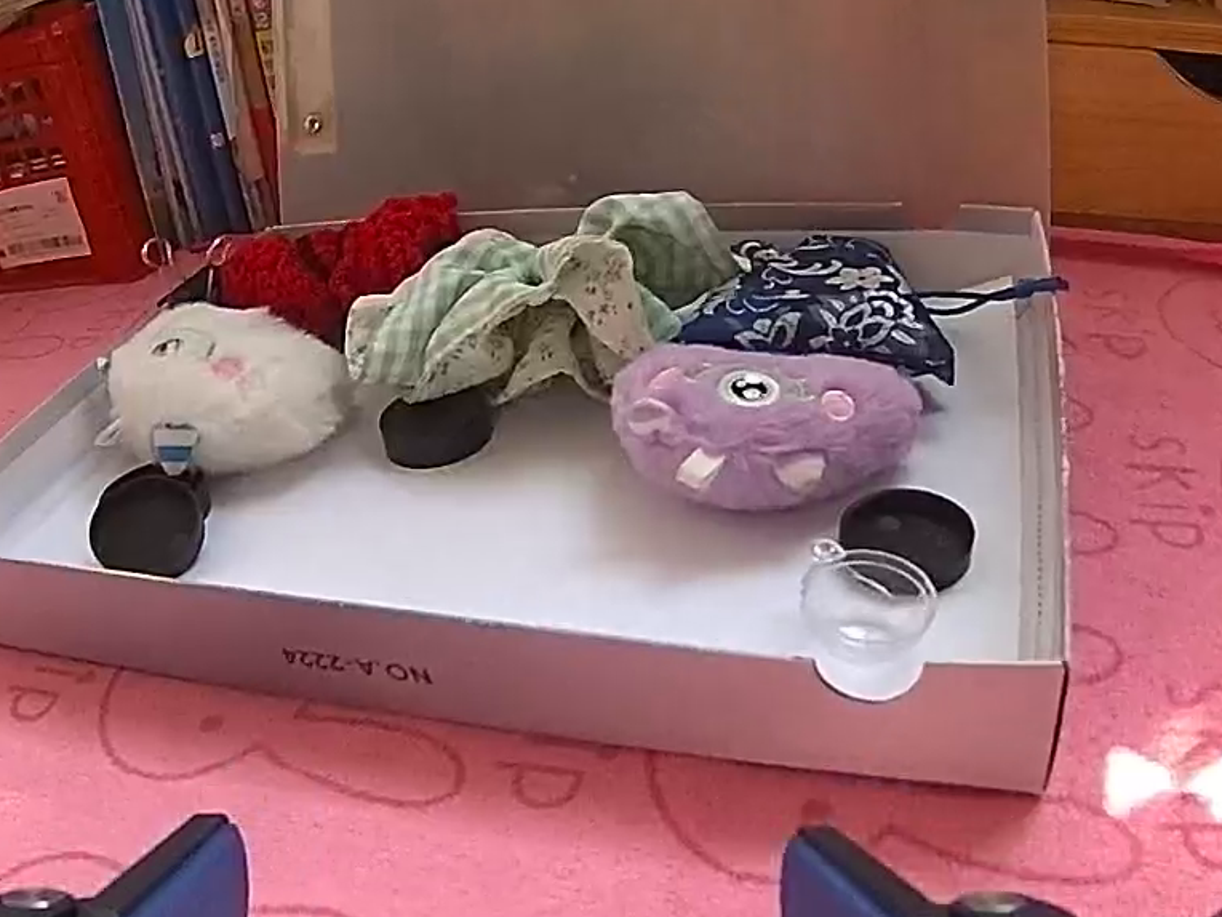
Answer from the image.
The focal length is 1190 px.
1. Please estimate the real-world length of the purple plush, taking its longest visible dimension.
3.0 inches.
